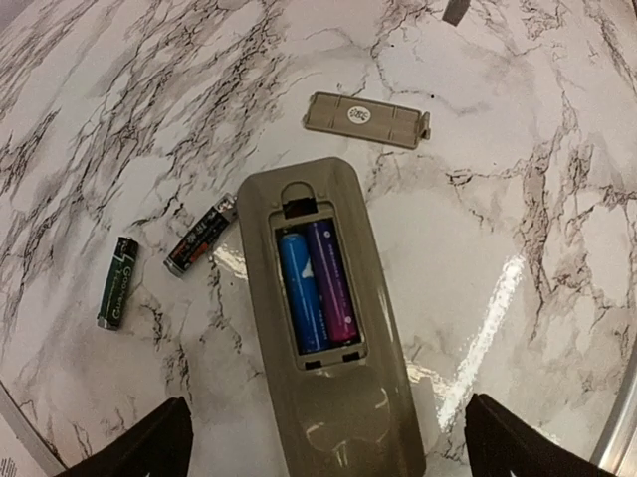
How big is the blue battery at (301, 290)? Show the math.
True span ≈ 4.2 cm
Edge pixels: (289, 233), (315, 351)
Span in pixels = √((315 − 289)² + (351 − 233)²) = 121 px
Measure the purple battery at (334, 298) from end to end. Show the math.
True span ≈ 4.3 cm
Edge pixels: (317, 222), (345, 342)
Span in pixels = √((345 − 317)² + (342 − 222)²) = 123 px
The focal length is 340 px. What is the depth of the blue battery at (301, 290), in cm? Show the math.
Distance = focal length × true span / span in pixels = 340 × 4.2 / 121 = 11.8 cm
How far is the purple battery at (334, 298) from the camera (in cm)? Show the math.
Distance = focal length × true span / span in pixels = 340 × 4.3 / 123 = 11.9 cm
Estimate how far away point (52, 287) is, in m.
0.138
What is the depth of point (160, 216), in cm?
14.7
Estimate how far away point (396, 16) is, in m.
0.184
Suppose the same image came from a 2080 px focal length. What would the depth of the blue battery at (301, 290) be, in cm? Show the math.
Distance = focal length × true span / span in pixels = 2080 × 4.2 / 121 = 72.2 cm
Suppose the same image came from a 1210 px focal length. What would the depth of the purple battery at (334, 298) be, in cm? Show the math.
Distance = focal length × true span / span in pixels = 1210 × 4.3 / 123 = 42.3 cm
